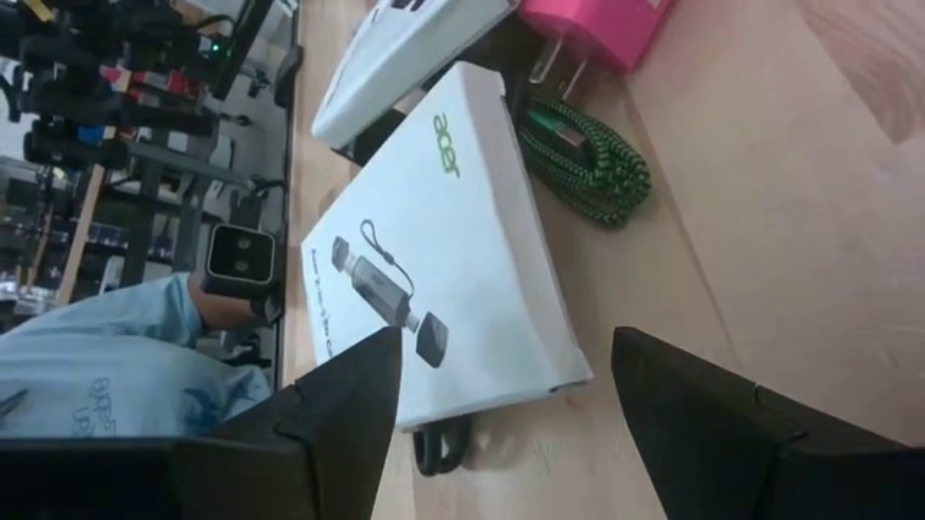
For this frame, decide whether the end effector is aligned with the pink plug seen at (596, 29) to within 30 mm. No
